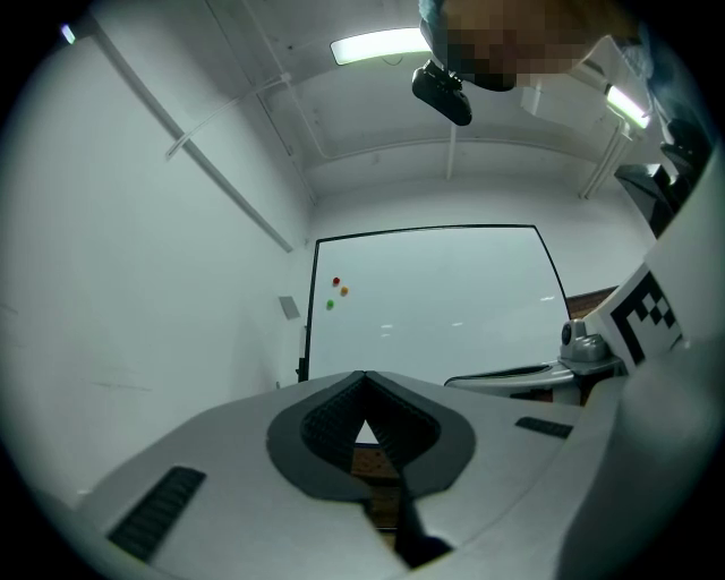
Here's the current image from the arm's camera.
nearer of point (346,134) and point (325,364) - point (325,364)
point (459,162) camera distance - 154.9 centimetres
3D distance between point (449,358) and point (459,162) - 214.9 centimetres
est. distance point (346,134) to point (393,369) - 216.1 centimetres
